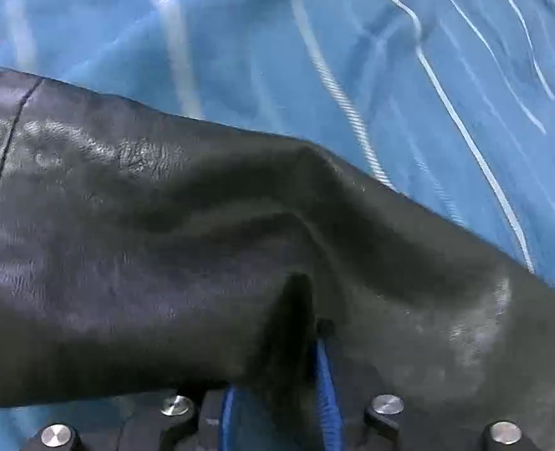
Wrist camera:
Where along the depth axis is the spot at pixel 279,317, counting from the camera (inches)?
4.3 in

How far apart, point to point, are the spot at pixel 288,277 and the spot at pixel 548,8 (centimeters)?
38.2 cm

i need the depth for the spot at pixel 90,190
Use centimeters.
9.2 cm

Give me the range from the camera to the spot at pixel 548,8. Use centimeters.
27.0 cm

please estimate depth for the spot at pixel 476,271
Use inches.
6.3 in

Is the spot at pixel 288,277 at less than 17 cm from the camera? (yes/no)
Yes

